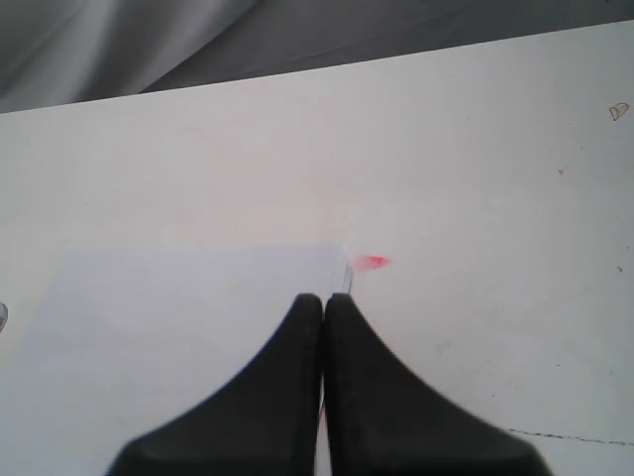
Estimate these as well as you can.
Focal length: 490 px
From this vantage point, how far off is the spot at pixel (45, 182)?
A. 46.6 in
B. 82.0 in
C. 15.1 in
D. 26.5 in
D
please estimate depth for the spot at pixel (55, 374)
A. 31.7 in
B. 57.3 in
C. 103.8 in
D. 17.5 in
D
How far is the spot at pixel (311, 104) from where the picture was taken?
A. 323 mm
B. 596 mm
B
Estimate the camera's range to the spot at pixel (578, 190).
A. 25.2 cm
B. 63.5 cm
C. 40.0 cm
C
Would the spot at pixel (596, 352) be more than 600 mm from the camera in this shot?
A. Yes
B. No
B
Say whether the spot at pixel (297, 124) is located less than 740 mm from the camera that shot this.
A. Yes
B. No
A
